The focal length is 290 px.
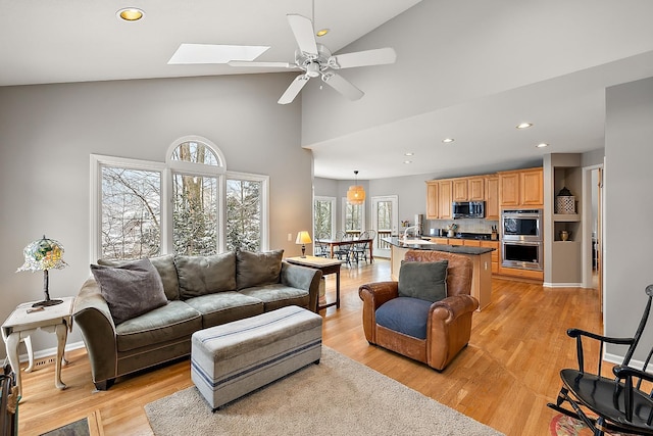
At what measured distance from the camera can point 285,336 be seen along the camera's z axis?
241 centimetres

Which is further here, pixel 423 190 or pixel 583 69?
pixel 423 190

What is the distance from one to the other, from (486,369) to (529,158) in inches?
199

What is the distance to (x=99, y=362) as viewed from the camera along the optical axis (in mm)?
2271

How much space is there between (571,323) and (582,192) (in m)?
3.06

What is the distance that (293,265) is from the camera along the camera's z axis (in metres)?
4.01

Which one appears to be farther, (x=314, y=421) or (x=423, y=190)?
(x=423, y=190)

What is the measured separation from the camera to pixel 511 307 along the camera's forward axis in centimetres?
434

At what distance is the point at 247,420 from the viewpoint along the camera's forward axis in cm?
198

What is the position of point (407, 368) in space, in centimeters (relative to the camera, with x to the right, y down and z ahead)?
(74, 137, 264)

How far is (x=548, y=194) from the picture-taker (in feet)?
18.3

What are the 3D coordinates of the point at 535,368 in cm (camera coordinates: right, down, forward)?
(190, 136, 263)

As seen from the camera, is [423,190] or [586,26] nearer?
[586,26]

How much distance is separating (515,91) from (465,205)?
4662mm

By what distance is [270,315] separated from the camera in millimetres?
2719

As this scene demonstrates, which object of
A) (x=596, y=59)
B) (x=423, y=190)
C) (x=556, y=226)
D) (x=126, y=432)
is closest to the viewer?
(x=126, y=432)

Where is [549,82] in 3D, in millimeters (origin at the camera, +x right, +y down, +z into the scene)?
(1967, -1197, 2553)

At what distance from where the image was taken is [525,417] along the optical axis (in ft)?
6.57

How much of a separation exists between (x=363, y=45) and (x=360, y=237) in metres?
5.69

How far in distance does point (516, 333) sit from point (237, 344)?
10.5 feet

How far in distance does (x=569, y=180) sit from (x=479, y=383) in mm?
5277

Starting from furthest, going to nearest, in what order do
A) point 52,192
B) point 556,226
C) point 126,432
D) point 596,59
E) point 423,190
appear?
point 423,190 > point 556,226 > point 52,192 > point 596,59 > point 126,432

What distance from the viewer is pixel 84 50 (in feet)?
7.97
